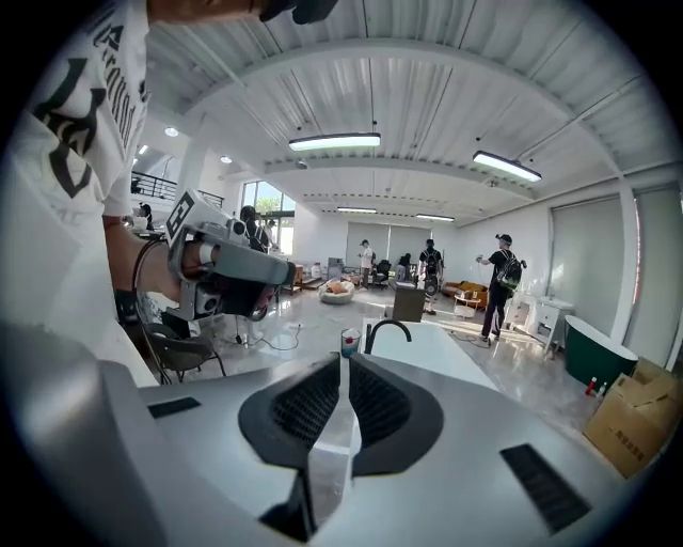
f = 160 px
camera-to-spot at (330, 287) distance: 4.01 metres
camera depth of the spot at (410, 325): 1.46 metres
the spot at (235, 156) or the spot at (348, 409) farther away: the spot at (235, 156)
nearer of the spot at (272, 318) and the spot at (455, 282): the spot at (272, 318)
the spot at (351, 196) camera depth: 4.40 metres
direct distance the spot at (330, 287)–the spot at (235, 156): 3.36 metres
